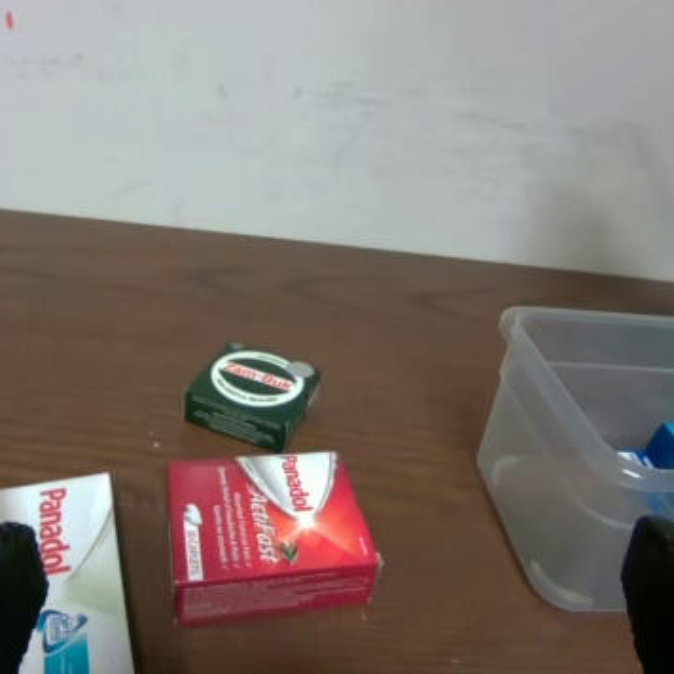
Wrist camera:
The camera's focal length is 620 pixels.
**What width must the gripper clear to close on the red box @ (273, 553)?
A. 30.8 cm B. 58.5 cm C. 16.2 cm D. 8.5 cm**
D

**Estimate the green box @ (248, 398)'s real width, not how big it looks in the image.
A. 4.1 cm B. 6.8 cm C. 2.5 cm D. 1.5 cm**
B

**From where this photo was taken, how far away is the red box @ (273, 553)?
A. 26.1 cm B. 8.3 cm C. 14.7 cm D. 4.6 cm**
A

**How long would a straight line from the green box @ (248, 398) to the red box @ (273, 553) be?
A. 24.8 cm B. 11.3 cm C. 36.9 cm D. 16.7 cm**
B

